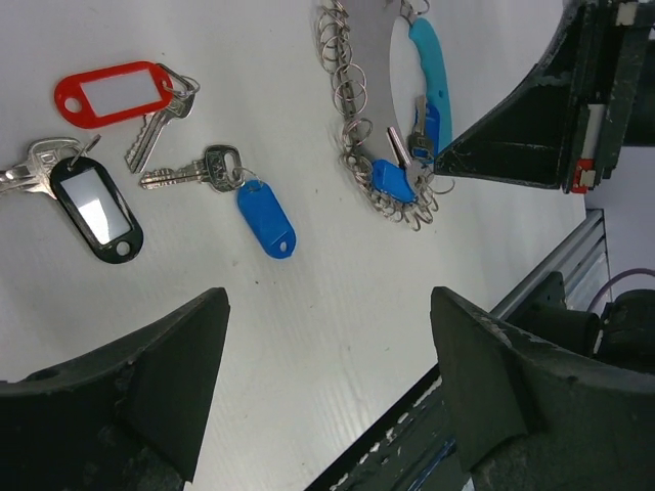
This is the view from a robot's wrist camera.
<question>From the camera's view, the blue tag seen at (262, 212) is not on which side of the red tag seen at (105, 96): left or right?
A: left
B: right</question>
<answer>A: left</answer>
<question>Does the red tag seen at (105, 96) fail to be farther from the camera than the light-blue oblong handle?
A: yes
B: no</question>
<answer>A: yes</answer>
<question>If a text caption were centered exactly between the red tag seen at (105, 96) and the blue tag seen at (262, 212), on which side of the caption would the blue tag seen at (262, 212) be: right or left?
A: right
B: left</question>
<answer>A: right</answer>
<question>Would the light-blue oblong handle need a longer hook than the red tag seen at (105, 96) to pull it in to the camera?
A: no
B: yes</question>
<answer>B: yes</answer>
